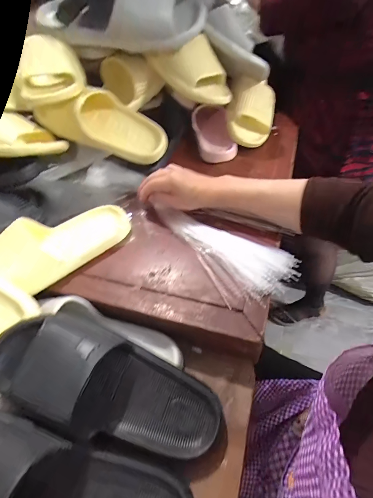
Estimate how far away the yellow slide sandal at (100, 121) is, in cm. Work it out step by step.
Edges: (35, 108), (165, 152)
Physical size ≈ 23.5 cm
Size in pixels = √((165 - 35)² + (152 - 108)²) = 137 px
Focal length ≈ 290 px
Distance = focal length · physical size / size in pixels = 290 · 23.5 / 137 = 49.7 cm
